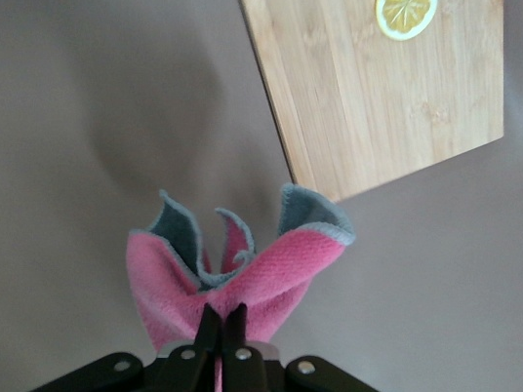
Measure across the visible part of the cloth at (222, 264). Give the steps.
Actual span: about 9.9 cm
Endpoints: (127, 276), (344, 250)
Span in the image = sqrt((344 - 127)^2 + (276 - 250)^2) = 219 px
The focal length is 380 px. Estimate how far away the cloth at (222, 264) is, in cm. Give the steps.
Depth = focal length * actual span / span in the image = 380 * 9.9 / 219 = 17.2 cm
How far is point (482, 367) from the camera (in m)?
0.604
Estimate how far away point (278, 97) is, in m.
0.357
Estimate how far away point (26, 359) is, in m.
0.426
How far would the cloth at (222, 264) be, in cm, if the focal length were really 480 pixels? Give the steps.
Depth = focal length * actual span / span in the image = 480 * 9.9 / 219 = 21.7 cm
